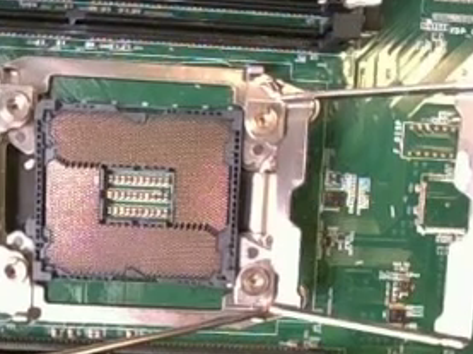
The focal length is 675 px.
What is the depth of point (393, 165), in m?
0.201
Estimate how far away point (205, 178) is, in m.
0.196
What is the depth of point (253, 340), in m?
0.205
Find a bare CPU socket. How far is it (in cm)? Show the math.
Location: (130, 193)
Opposite edges: (36, 189), (238, 197)
Apparent span = sqrt((238 - 36)^2 + (197 - 189)^2) = 202 px
Real span ≈ 5.8 cm
Distance from the camera = focal length * real span / apparent span = 675 * 5.8 / 202 = 19.4 cm
